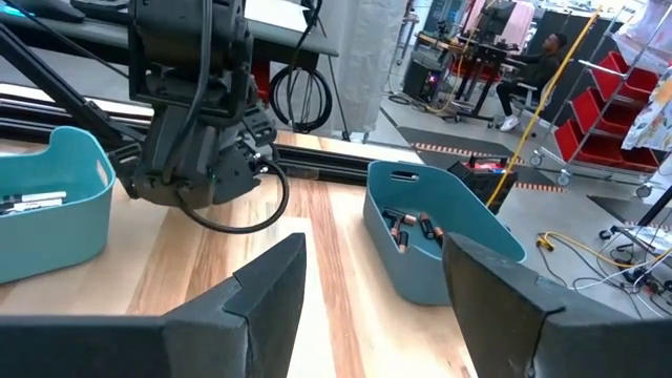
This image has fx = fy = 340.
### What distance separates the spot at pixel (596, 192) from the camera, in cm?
348 centimeters

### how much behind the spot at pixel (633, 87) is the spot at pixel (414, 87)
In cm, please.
148 centimeters

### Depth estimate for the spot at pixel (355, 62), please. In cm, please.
207 centimeters

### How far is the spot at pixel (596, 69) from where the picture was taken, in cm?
305 centimeters

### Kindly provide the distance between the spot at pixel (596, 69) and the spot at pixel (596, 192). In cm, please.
124 centimeters

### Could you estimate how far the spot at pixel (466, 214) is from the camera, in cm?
47 centimeters

